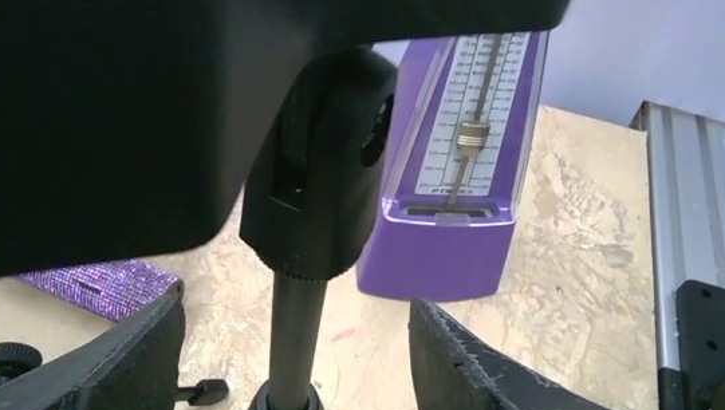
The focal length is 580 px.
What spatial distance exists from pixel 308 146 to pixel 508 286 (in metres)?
0.33

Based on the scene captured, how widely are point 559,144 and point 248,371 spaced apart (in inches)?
12.60

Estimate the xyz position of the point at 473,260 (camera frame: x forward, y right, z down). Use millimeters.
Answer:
(350, 66, 34)

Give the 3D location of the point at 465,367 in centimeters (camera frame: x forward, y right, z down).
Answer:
(9.9, 1.8, 2.8)

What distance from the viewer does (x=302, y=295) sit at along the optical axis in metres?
0.12

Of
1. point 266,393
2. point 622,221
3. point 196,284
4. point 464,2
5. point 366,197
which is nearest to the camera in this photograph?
point 464,2

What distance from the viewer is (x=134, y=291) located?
310 millimetres

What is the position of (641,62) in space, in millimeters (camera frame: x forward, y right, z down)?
(509, 238, -122)

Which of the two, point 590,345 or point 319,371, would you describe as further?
point 590,345

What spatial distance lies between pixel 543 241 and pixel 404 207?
0.449 ft

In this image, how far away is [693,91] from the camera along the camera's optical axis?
1.696 ft

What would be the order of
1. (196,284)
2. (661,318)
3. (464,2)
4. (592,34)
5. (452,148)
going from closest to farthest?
(464,2), (452,148), (196,284), (661,318), (592,34)

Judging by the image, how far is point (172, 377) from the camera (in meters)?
0.14

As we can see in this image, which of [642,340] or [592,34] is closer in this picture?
[642,340]

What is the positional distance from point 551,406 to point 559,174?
0.41 m

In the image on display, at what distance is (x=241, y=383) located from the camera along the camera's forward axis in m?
0.32

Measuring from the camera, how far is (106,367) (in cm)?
9.5

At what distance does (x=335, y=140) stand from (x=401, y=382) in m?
0.28

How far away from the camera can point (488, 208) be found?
1.119 ft

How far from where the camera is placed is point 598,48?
0.51m

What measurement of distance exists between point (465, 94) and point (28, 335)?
0.28 metres

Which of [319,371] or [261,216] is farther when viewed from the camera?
[319,371]

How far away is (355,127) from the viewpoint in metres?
0.08
